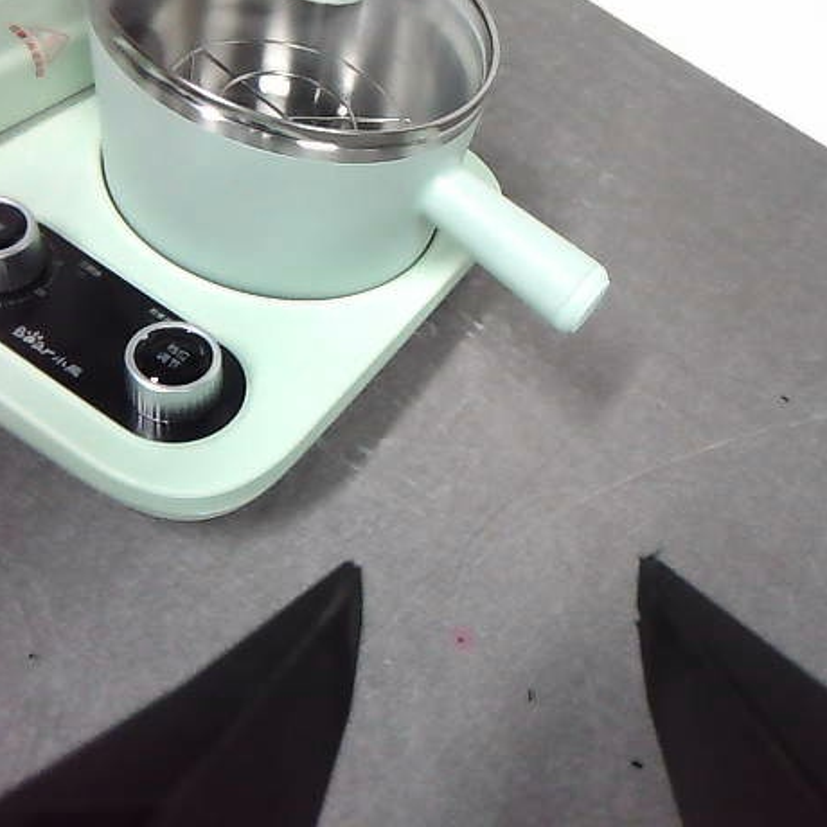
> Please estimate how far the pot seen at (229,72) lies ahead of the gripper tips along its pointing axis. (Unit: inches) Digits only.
11.5
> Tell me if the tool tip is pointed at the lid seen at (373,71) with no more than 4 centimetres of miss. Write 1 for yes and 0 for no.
0
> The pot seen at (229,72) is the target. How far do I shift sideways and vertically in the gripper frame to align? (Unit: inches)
left: 4.8; up: 2.9
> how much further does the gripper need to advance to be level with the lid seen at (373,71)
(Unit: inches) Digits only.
11.9
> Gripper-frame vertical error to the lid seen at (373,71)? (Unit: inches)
up: 2.9
